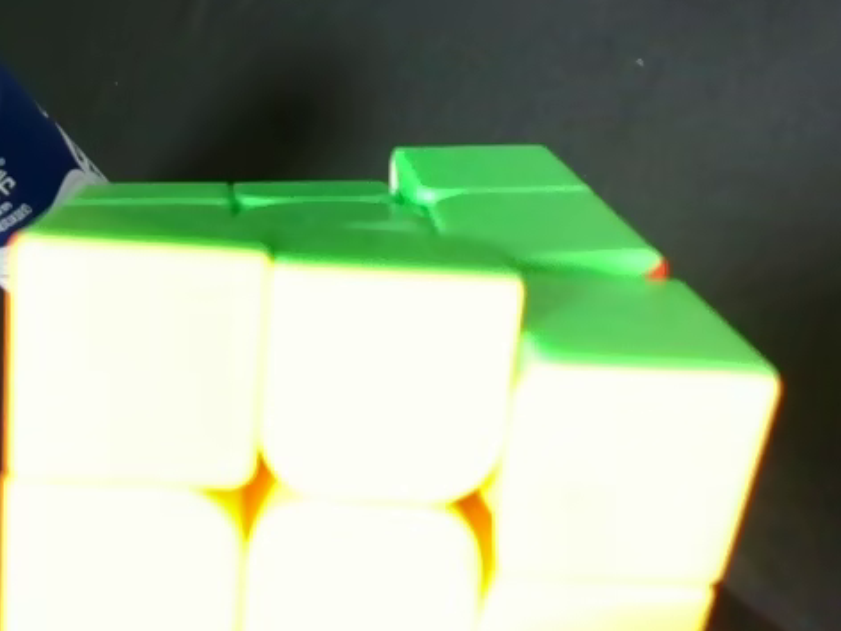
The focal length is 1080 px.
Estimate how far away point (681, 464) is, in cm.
8.2
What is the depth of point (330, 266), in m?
0.08
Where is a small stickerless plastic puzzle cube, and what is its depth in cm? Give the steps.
Pixel: (378, 475)
Edges: (6, 458), (758, 458)
Span in the image = 758 - 6 = 752 px
Physical span ~ 5.7 cm
Distance from the camera = focal length * physical span / span in the image = 1080 * 5.7 / 752 = 8.2 cm
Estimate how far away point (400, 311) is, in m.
0.08
